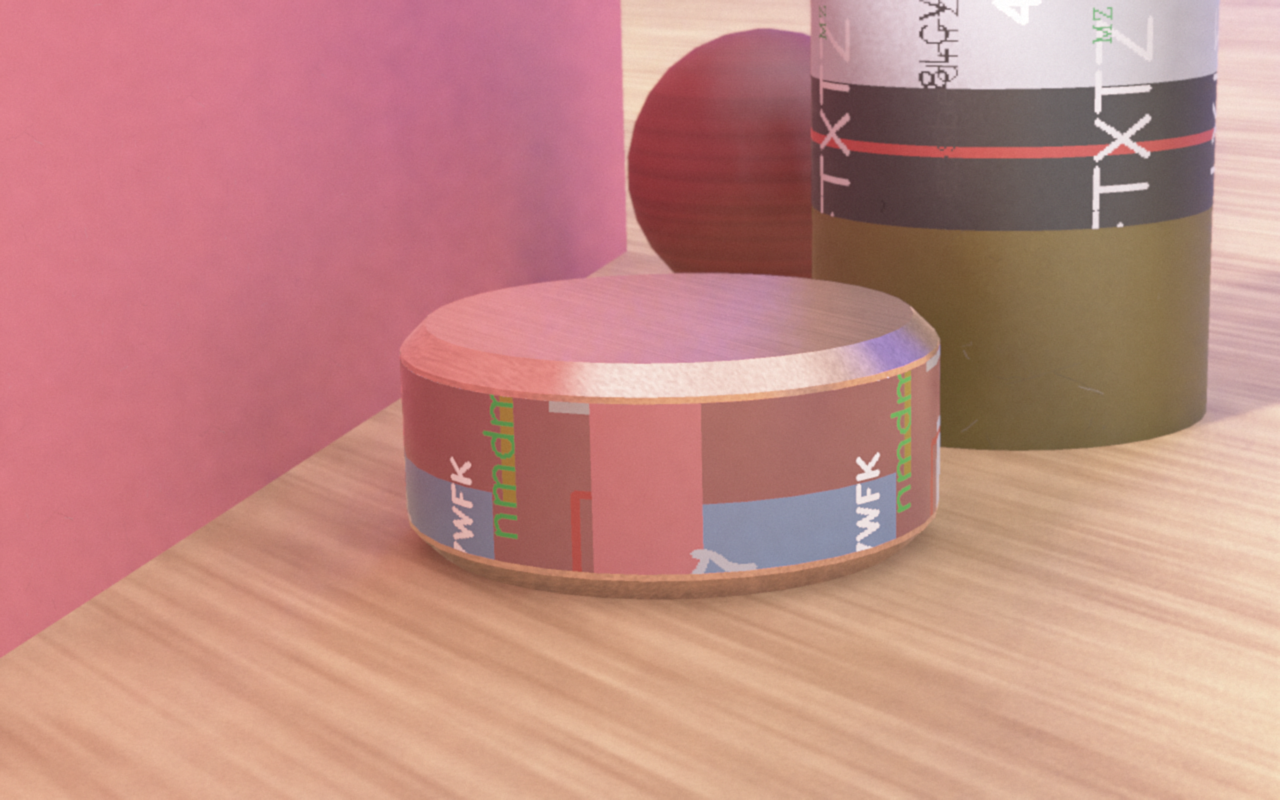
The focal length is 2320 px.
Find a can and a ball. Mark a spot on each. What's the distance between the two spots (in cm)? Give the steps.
Can: at (671, 433), depth ~ 32.7 cm
Ball: at (728, 158), depth ~ 52.8 cm
Offset in the image plane ~ 6.2 cm
Depth offset = 52.8 - 32.7 = 20.1 cm
Straight-line distance = sqrt(offset in the image plane**2 + depth offset**2) = sqrt(6.2**2 + 20.1**2) = 21.0 cm
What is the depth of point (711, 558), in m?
0.332
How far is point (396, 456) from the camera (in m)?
0.425
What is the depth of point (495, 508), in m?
0.339
